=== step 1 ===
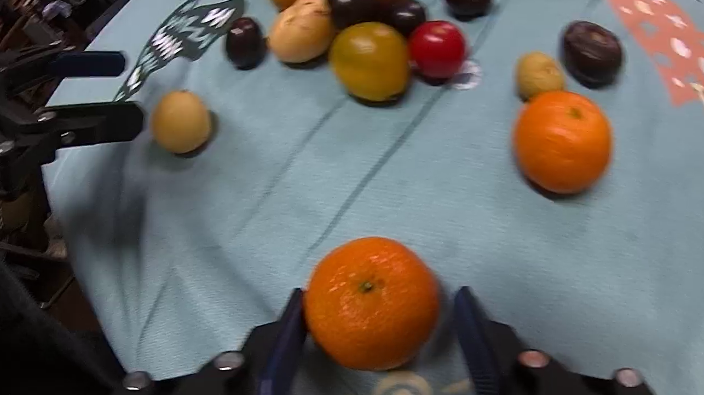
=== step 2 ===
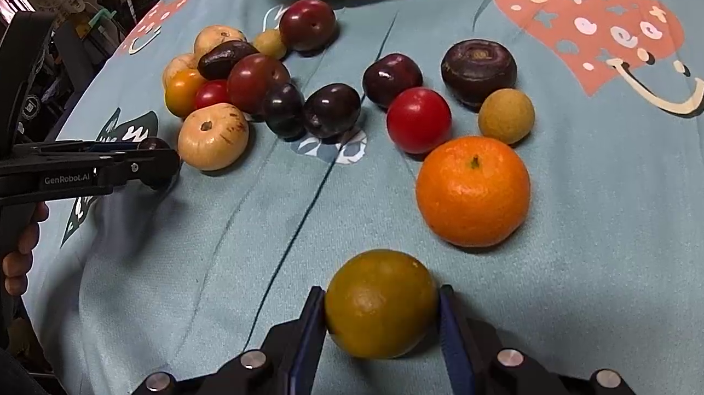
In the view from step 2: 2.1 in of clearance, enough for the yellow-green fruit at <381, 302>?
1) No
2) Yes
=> 2) Yes
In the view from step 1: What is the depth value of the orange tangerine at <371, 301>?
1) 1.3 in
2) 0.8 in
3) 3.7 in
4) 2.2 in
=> 3) 3.7 in
